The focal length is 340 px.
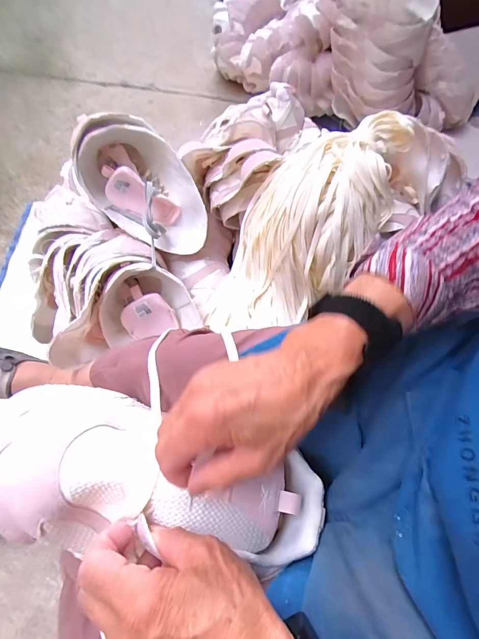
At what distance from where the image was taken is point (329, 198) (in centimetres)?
47.1

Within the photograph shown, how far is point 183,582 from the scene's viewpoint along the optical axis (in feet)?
0.604

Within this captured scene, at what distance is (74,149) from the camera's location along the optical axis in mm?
556

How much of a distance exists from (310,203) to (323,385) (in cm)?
34.1

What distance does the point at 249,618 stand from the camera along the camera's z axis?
0.578 ft

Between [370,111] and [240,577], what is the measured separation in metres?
1.034

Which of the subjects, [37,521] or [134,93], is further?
[134,93]

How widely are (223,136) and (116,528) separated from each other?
0.625m

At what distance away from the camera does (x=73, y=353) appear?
541 mm

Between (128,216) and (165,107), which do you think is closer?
(128,216)

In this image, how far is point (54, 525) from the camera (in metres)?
0.230

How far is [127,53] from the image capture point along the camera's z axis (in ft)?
4.363

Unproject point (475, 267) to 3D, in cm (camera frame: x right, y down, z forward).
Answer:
(16.1, -3.5, 23.1)

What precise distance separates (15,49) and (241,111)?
116.2cm

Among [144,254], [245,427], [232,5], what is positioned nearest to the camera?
[245,427]

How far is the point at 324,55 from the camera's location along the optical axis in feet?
2.936

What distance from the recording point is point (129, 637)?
0.172 meters

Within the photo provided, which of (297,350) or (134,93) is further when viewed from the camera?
(134,93)

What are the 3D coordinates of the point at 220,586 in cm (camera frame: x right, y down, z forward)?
(-1.0, 14.6, 18.5)

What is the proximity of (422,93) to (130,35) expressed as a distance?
3.482 feet

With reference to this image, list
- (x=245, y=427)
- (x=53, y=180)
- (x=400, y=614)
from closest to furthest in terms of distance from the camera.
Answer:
(x=245, y=427), (x=400, y=614), (x=53, y=180)

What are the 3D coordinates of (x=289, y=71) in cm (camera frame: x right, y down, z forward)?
(13.8, -68.5, 93.4)

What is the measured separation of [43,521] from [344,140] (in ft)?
1.829
